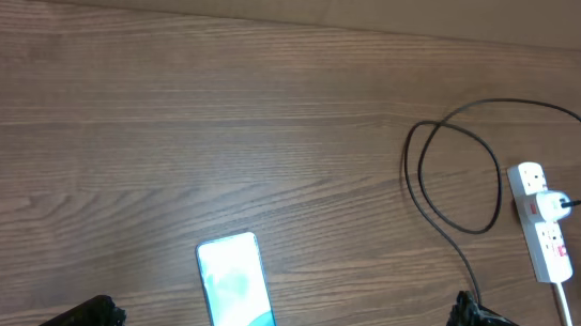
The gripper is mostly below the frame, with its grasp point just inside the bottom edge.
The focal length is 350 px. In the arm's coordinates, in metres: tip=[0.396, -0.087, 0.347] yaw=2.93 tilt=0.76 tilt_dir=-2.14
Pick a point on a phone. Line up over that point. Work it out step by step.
Phone: at (229, 260)
Spot straight below the gripper: (193, 287)
Offset right in the image ≈ 0.041 m
Offset up in the image ≈ 0.033 m
Image right, in the arm's axes = (cos(yaw), sin(yaw)) = (cos(2.93), sin(2.93)) = (-0.978, 0.210)
Image up, in the arm's axes = (-sin(yaw), cos(yaw)) = (-0.210, -0.978)
Move = offset right × image right + offset up × image up = 0.041 × (-0.978, 0.210) + 0.033 × (-0.210, -0.978) = (-0.047, -0.024) m
Goal = tip + move = (0.396, -0.087) + (-0.047, -0.024) = (0.349, -0.111) m
Length of the move = √((-0.047)² + (-0.024)²) = 0.053 m
Lined up to begin with (within 0.02 m)? 0.053 ≥ 0.02, so no
